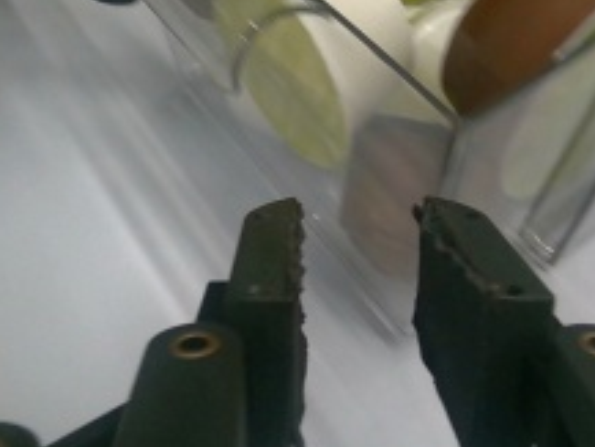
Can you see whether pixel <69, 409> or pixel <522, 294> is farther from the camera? pixel <69, 409>
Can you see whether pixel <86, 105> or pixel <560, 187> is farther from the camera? pixel <86, 105>
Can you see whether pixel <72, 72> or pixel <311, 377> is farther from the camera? pixel <72, 72>
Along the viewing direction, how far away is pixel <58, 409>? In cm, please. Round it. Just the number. 18
